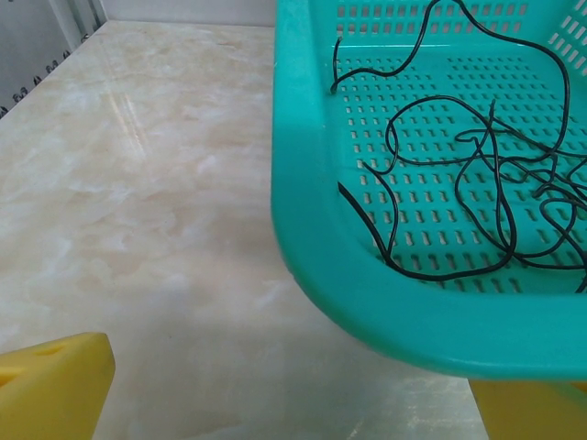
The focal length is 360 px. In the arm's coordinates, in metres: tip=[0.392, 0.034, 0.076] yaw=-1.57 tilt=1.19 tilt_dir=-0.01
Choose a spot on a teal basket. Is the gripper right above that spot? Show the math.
Teal basket: at (510, 323)
Going straight down, the gripper lands at: (286, 417)
Error right in the image ≈ 0.046 m
Error up in the image ≈ -0.002 m
Image right, in the arm's axes = (cos(yaw), sin(yaw)) = (cos(-1.57), sin(-1.57)) = (0.001, -1.000)
Image up, in the arm's axes = (-sin(yaw), cos(yaw)) = (1.000, 0.001)
Move = error right × image right + error up × image up = 0.046 × (0.001, -1.000) + (-0.002) × (1.000, 0.001) = (-0.002, -0.046) m
Goal = tip + move = (0.392, 0.034) + (-0.002, -0.046) = (0.390, -0.012) m
Distance to move = √((-0.002)² + (-0.046)²) = 0.046 m
Lined up (within 0.02 m)? 0.046 ≥ 0.02, so no
